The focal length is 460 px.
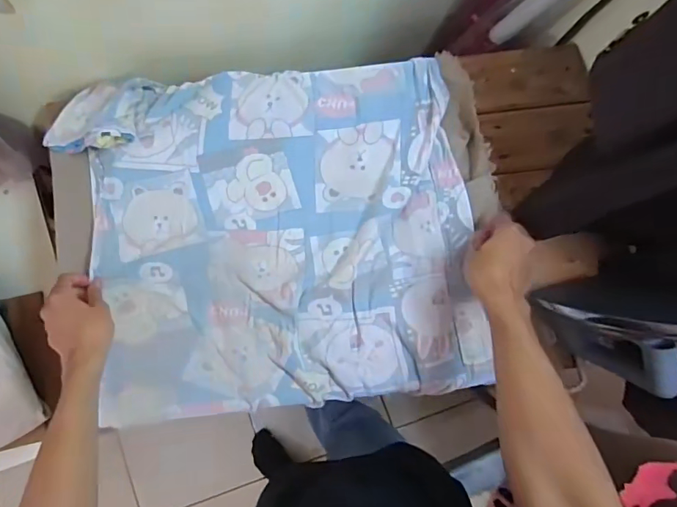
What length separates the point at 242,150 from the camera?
0.671 m

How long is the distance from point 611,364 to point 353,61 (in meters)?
0.766

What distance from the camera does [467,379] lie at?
2.116 feet

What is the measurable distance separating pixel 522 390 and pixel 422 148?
1.161 ft

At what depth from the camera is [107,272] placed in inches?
23.68

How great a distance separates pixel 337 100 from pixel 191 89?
0.216 metres

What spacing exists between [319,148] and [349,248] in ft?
0.513

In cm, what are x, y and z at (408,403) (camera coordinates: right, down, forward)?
(20.7, 46.4, 146.5)

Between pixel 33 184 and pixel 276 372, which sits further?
pixel 33 184

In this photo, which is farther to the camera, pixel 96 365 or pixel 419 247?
pixel 419 247

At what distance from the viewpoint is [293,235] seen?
0.656 m

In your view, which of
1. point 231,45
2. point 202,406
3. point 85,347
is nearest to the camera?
point 85,347

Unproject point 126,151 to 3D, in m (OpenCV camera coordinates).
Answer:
(-0.310, -0.150, 0.645)

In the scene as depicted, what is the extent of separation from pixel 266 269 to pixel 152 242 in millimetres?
166

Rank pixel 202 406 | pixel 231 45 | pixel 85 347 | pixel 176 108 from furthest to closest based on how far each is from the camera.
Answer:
pixel 231 45, pixel 176 108, pixel 202 406, pixel 85 347

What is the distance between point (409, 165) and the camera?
67.3cm

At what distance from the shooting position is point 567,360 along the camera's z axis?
0.663m

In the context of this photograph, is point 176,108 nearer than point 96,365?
No

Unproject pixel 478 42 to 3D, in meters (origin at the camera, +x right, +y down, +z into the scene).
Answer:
(0.235, -0.364, 0.854)

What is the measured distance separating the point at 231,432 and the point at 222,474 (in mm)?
133

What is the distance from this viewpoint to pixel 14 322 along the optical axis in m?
0.685

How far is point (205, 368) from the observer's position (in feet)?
1.981

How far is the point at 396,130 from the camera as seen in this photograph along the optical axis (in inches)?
26.83
